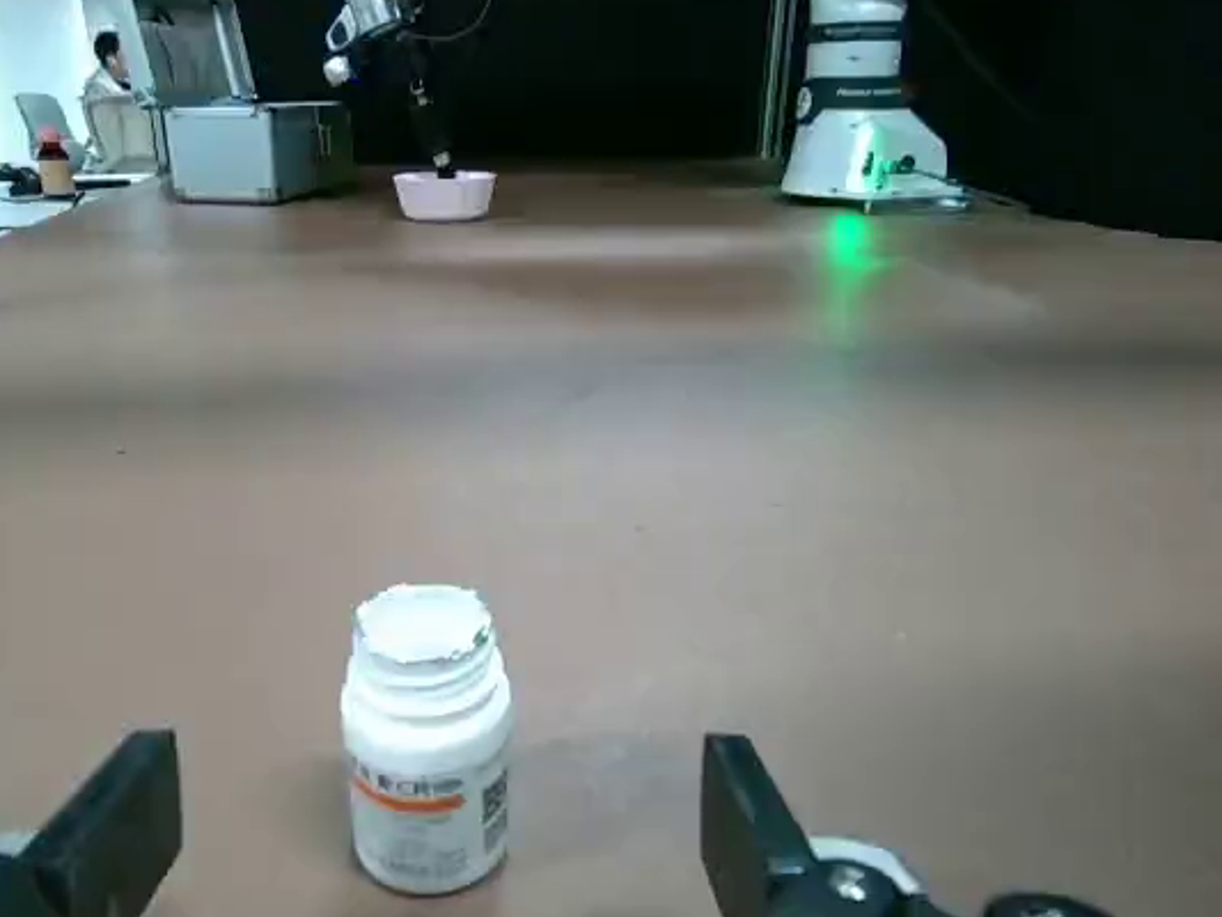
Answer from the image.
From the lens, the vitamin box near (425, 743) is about 16.4 centimetres away.
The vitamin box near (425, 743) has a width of 3.1 centimetres.
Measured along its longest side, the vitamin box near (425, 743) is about 6.2 centimetres.
